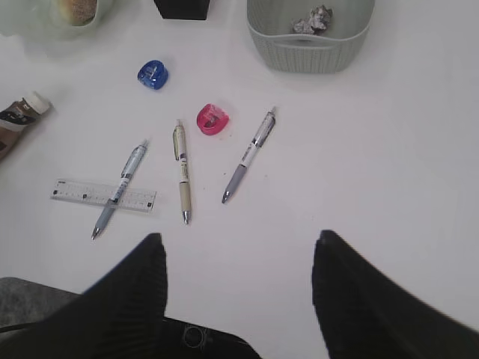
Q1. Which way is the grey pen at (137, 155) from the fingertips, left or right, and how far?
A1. left by 131mm

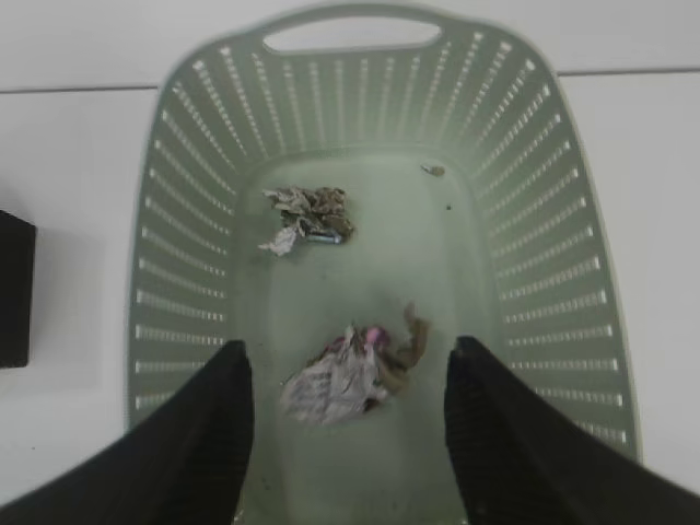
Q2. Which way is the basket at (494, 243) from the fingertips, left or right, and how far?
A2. right by 73mm

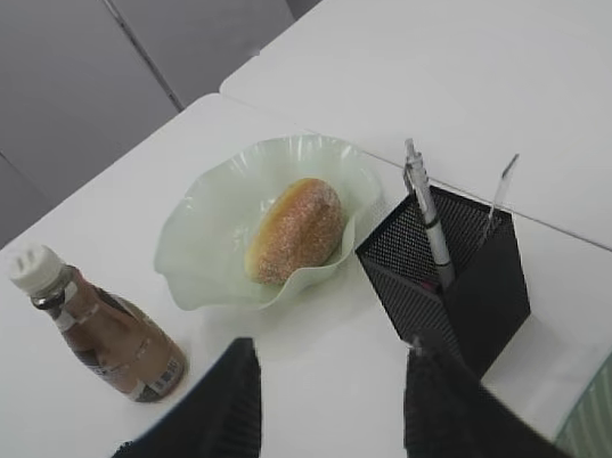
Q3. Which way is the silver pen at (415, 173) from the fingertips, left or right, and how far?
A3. right by 61mm

